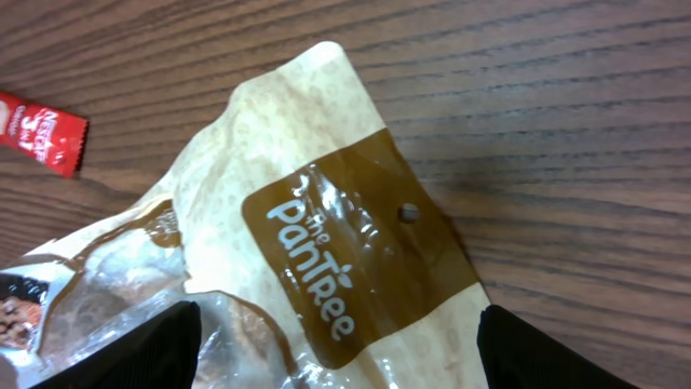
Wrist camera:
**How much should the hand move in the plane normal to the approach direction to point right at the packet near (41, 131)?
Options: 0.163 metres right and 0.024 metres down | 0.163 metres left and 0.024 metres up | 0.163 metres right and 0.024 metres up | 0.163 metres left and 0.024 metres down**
0.163 metres left and 0.024 metres up

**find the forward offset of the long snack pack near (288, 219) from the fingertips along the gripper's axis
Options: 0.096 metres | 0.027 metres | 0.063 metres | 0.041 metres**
0.041 metres

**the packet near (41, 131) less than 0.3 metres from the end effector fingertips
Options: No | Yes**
Yes

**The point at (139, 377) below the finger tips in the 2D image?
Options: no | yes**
yes

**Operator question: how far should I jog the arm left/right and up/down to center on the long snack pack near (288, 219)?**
0.020 metres left and 0.009 metres up

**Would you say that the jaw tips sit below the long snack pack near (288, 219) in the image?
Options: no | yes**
yes

